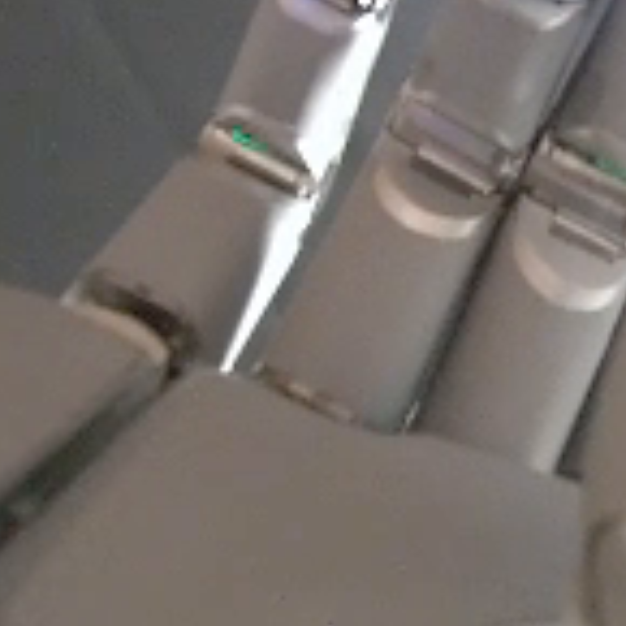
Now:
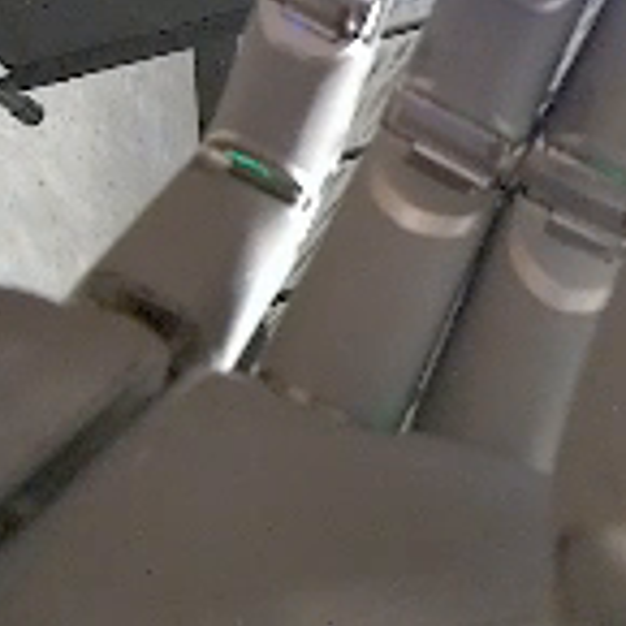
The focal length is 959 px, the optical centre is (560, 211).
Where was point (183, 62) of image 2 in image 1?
hidden
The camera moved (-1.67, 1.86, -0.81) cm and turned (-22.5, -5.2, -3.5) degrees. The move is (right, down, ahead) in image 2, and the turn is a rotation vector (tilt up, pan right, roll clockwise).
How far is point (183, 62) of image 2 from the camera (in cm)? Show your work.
In image 1: hidden, so can't triangulate
Estimated depth ≈ 157.3 cm
